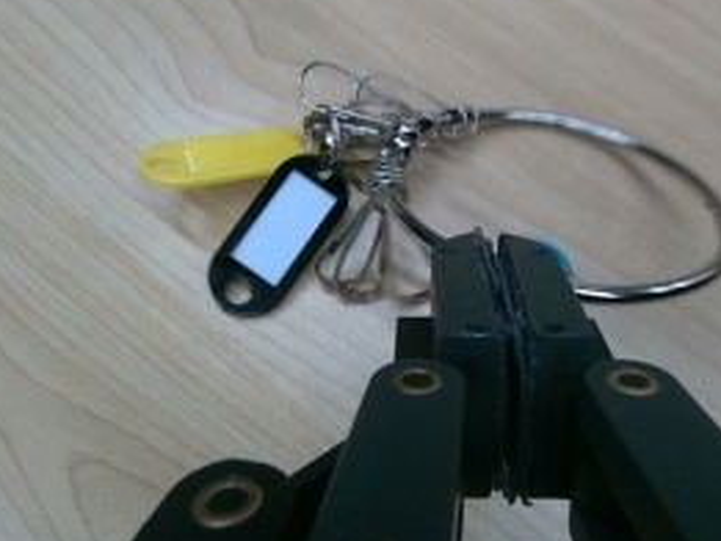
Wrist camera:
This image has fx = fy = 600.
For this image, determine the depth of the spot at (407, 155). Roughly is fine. 17 centimetres
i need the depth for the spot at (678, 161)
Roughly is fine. 17 centimetres
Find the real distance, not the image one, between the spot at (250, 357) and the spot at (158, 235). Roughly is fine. 4 centimetres
